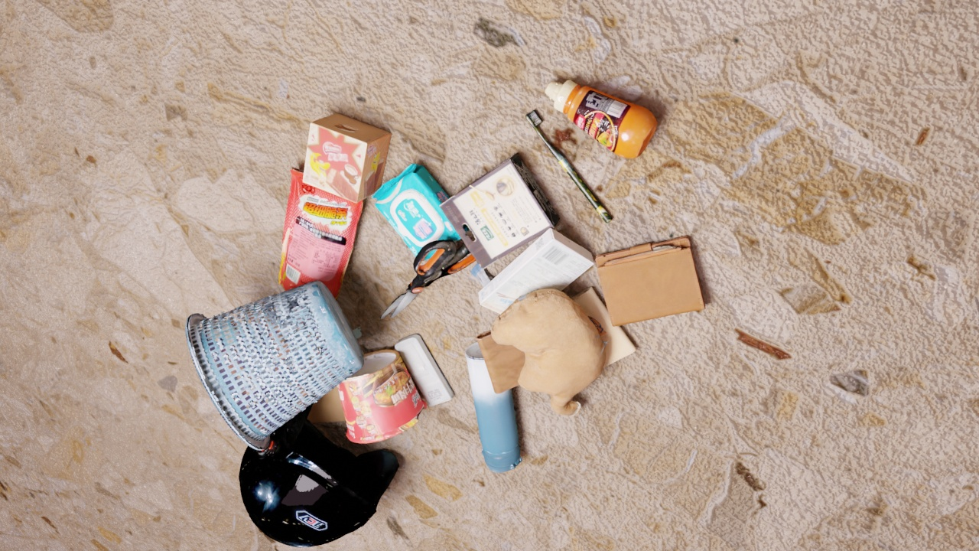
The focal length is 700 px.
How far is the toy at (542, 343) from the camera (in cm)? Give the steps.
Opposite edges: (494, 322), (579, 407)
Physical span across the view ~ 17.4 cm
Span in the image = sqrt((579 - 494)**2 + (407 - 322)**2) = 120 px
Distance = focal length * physical span / span in the image = 700 * 17.4 / 120 = 101.5 cm
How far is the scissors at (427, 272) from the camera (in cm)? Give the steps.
Opposite edges: (381, 317), (472, 255)
Physical span across the view ~ 17.0 cm
Span in the image = sqrt((472 - 381)**2 + (317 - 255)**2) = 110 px
Distance = focal length * physical span / span in the image = 700 * 17.0 / 110 = 108.2 cm
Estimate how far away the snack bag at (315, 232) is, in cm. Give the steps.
Opposite edges: (302, 171), (284, 289)
Physical span across the view ~ 18.9 cm
Span in the image = sqrt((302 - 284)**2 + (289 - 171)**2) = 119 px
Distance = focal length * physical span / span in the image = 700 * 18.9 / 119 = 111.2 cm
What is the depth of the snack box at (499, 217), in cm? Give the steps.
Opposite edges: (461, 238), (539, 187)
Physical span across the view ~ 13.3 cm
Span in the image = sqrt((539 - 461)**2 + (238 - 187)**2) = 93 px
Distance = focal length * physical span / span in the image = 700 * 13.3 / 93 = 100.1 cm
